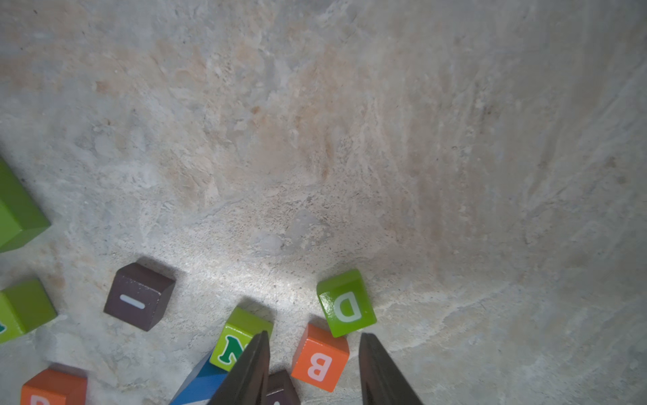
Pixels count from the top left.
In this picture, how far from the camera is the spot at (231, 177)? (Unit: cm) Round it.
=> 15
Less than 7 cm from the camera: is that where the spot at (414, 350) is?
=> no
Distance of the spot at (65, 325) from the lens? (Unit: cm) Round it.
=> 16
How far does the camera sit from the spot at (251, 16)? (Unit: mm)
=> 134
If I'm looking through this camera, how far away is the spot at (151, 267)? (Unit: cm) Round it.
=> 16
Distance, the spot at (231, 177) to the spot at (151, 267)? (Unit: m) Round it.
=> 0.08
